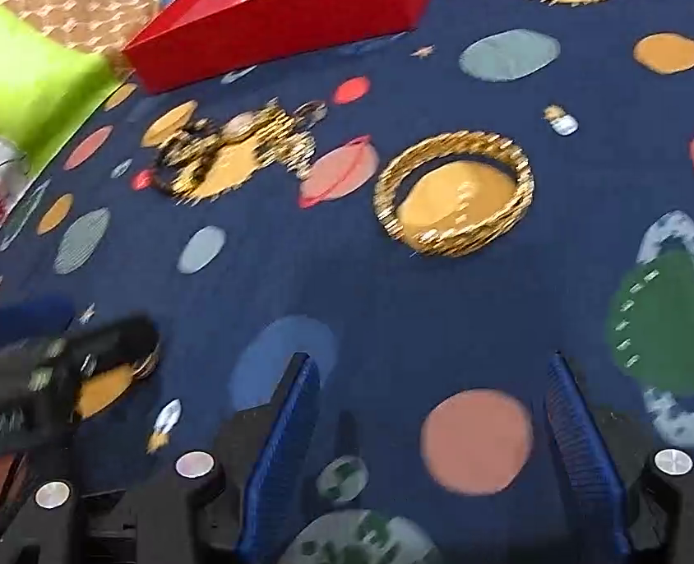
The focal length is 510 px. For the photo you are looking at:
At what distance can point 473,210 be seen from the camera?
0.590 ft

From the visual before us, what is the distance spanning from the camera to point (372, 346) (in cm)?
16.4

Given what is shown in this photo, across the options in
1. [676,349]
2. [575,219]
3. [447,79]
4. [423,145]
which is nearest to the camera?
[676,349]

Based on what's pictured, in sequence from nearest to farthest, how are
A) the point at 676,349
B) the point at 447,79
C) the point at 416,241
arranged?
the point at 676,349
the point at 416,241
the point at 447,79

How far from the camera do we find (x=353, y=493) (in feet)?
0.45

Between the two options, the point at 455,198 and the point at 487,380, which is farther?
the point at 455,198

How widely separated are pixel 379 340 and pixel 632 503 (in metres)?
0.11

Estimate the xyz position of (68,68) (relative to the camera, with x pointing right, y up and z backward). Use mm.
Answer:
(-293, 204, -430)

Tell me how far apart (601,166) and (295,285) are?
0.12 meters

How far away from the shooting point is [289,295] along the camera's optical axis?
7.58 inches

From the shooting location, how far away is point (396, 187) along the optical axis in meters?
0.20

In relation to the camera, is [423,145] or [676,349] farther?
[423,145]

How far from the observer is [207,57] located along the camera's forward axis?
339mm

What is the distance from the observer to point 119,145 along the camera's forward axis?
35.4cm

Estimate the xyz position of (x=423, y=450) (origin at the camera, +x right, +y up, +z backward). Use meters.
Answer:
(0.020, -0.048, -0.137)

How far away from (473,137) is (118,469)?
0.20 metres

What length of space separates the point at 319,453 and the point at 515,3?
0.27m

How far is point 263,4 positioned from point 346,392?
9.90 inches

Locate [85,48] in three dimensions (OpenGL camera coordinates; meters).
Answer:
(-0.291, 0.236, -0.452)

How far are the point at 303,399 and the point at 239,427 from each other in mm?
20

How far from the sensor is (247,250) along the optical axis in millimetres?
217

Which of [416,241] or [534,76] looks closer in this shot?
[416,241]

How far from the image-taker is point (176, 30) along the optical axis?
12.68 inches
